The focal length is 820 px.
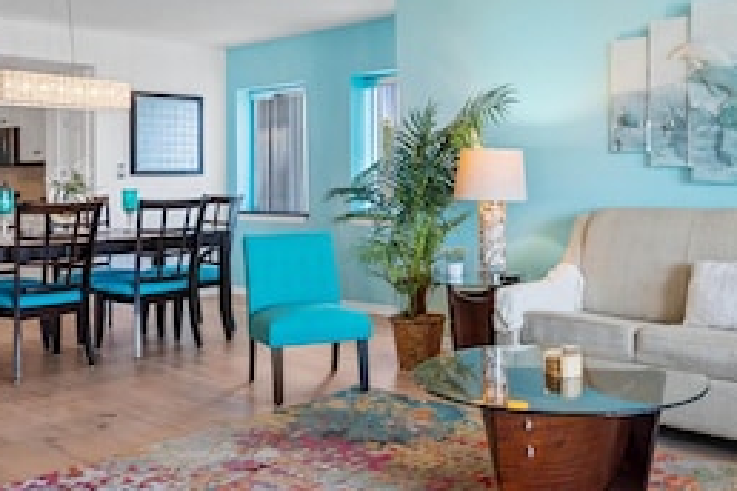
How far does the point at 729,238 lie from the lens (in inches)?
158

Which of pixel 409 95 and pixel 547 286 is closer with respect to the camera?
pixel 547 286

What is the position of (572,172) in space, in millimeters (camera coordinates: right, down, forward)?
(1250, -454, 4923)

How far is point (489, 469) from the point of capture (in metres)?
3.25

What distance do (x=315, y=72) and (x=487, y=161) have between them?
3296 mm

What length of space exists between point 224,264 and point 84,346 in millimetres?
1074

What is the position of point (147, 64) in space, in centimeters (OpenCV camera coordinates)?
(-212, -176, 780)

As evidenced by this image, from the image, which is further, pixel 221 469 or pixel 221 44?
pixel 221 44

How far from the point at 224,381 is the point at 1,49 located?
12.8 feet

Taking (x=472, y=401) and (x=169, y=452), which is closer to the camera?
(x=472, y=401)

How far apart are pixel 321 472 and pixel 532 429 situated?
1.01 meters

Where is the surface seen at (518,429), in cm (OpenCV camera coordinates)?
(47, 57, 258)

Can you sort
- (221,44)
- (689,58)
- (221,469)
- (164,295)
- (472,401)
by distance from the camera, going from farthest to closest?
(221,44)
(164,295)
(689,58)
(221,469)
(472,401)

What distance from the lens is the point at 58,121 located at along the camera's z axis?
7.93 m

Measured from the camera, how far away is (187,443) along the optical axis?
142 inches

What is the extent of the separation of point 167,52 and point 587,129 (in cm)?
467

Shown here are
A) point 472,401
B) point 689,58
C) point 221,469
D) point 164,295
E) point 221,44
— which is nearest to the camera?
point 472,401

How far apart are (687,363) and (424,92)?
289 cm

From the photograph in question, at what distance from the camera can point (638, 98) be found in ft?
14.9

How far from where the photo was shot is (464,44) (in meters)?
5.44

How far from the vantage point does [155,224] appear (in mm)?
7358

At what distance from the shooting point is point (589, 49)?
4.78 metres

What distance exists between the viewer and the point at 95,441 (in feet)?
12.2
